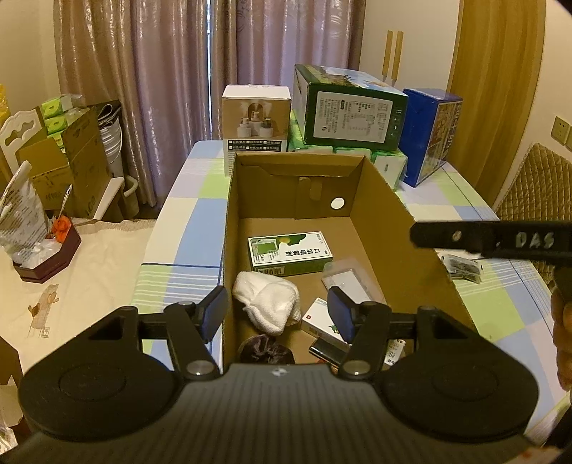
Using depth, how far is the cardboard box seen at (340, 107) from the green box seen at (292, 253)? Reply in plain English.
It's about 28.8 centimetres.
Camera distance of the white knitted cloth seen at (271, 298)? Reply in plain English.
Estimated at 28.0 centimetres.
I need to know which is nearer the camera, the green box seen at (292, 253) or the cardboard box seen at (340, 107). Reply in plain English.
I'd say the green box.
how long is the thing, the green box seen at (292, 253)
Reply in plain English.
Approximately 11.5 centimetres.
